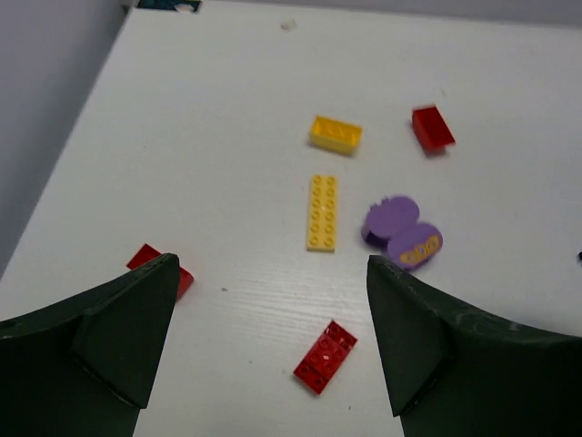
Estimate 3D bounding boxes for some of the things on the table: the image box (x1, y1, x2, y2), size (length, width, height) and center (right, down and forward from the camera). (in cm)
- red toy brick: [412, 106, 455, 154]; [6.6, 3.4, 2.4]; [18.2, -11.1, 46.7] cm
- yellow toy brick: [309, 116, 363, 155]; [6.2, 3.5, 2.1]; [5.7, -10.6, 46.5] cm

